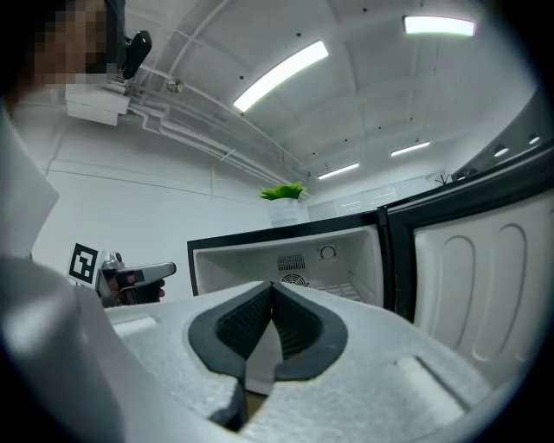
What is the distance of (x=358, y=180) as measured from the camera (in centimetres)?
410.9

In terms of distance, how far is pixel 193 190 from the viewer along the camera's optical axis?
6.654 feet

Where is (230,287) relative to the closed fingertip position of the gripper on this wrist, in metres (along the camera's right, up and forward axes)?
(-0.128, -0.157, 0.251)

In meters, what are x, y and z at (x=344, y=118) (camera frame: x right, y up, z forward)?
(1.693, 2.454, 2.493)

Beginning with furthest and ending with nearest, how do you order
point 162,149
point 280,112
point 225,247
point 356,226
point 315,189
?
1. point 315,189
2. point 280,112
3. point 162,149
4. point 225,247
5. point 356,226

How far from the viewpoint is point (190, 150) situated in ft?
6.713

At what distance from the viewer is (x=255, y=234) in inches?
9.05

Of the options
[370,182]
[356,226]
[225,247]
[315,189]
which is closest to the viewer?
[356,226]

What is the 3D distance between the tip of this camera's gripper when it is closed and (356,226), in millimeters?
158

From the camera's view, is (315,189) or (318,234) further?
(315,189)

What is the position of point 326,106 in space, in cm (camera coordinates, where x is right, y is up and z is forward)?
(112.5, 243.9, 218.8)

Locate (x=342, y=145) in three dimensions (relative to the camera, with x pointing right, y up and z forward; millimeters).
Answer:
(2112, 2297, 3490)

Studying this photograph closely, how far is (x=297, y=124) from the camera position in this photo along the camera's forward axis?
8.738 ft

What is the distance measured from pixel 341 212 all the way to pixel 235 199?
369.9cm

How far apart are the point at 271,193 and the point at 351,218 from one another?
0.257 m

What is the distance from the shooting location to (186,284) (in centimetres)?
163.2

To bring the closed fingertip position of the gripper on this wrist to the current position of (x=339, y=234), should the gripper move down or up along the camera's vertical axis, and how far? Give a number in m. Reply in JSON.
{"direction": "up", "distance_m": 0.029}

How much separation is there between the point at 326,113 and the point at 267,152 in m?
1.718

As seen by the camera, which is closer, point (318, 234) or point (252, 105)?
point (318, 234)

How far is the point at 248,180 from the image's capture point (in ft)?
10.272

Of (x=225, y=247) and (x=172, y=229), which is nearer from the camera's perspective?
(x=225, y=247)

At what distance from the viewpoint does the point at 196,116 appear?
1.605 meters

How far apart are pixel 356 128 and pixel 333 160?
1407 millimetres

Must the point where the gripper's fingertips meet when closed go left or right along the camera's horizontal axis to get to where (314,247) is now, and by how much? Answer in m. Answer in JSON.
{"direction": "right", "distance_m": 0.130}

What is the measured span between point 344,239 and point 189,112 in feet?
8.547

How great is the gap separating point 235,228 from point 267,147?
2363 mm

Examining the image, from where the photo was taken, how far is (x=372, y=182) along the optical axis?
3820 mm
